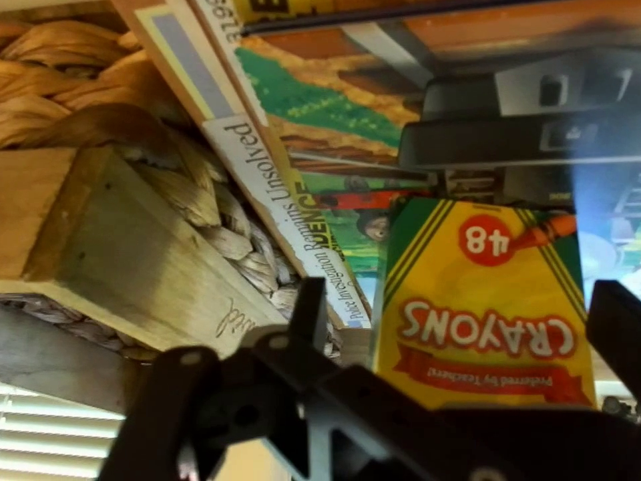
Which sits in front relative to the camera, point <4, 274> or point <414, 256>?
That's point <4, 274>.
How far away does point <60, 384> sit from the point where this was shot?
37.1 cm from the camera.
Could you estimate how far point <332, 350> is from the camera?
Point <332, 350> sits about 39.0 cm away.
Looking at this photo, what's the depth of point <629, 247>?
Close to 20.4 cm.
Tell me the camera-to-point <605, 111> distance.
Maybe 14.0 cm.
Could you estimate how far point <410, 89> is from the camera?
Its depth is about 14.5 cm.
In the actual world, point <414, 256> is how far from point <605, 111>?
It comes to 7.9 cm.
